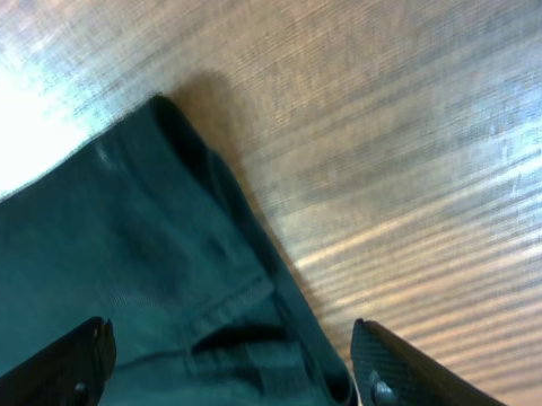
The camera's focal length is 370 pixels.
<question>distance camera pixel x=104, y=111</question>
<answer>12.7 cm</answer>
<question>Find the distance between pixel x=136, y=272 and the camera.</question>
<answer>15.4 cm</answer>
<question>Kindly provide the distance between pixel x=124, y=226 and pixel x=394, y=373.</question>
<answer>11.1 cm</answer>
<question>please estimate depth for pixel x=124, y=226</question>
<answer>14.4 cm</answer>
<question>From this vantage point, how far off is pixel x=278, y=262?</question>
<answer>14.8 cm</answer>
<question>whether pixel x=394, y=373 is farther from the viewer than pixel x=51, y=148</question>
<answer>Nope</answer>
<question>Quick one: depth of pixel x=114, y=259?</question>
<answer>15.3 cm</answer>
